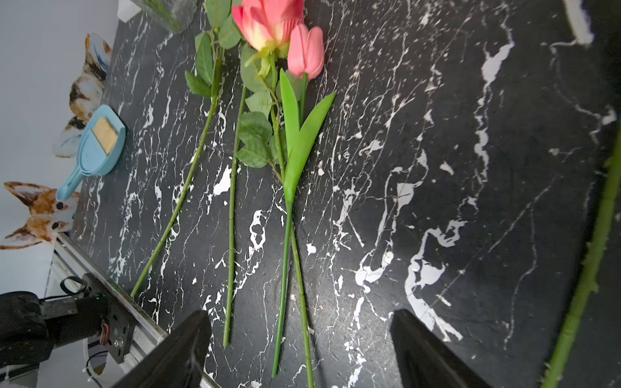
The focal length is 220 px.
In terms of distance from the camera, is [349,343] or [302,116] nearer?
[349,343]

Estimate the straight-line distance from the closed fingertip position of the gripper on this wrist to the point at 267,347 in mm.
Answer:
174

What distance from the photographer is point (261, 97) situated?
25.9cm

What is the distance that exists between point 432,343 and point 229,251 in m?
0.237

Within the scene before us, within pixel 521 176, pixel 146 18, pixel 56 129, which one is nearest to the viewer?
pixel 521 176

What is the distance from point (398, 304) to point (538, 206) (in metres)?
0.115

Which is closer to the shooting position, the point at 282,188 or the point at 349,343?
the point at 349,343

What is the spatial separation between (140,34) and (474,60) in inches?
23.65

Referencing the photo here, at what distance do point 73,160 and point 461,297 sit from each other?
0.818m

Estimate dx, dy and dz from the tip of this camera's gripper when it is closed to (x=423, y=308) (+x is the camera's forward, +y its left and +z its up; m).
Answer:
(0.074, -0.095, -0.031)

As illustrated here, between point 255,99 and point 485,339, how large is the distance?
29.8 cm

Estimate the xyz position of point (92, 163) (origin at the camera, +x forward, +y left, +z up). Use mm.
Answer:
(453, 437, 66)

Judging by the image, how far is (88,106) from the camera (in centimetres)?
55.6

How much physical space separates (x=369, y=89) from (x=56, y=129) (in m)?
0.723

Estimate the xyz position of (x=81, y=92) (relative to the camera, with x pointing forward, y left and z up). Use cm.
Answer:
(54.1, 54.8, 24.2)

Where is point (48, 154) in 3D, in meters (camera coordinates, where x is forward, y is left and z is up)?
(0.516, 0.604, 0.094)

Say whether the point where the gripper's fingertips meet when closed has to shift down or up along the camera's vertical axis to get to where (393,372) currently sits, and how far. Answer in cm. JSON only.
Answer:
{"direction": "down", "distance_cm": 8.2}

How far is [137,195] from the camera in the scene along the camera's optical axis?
395 mm

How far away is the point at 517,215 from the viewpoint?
0.490ft

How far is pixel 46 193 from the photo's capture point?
0.526 metres

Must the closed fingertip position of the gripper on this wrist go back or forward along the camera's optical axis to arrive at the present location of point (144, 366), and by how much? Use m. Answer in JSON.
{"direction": "back", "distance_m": 0.033}

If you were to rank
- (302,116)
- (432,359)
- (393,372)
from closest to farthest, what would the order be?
1. (432,359)
2. (393,372)
3. (302,116)

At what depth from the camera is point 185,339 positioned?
72 mm

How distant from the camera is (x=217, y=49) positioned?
0.301m

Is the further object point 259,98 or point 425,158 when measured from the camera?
point 259,98

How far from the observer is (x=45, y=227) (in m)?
0.537

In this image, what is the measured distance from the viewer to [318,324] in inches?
8.23
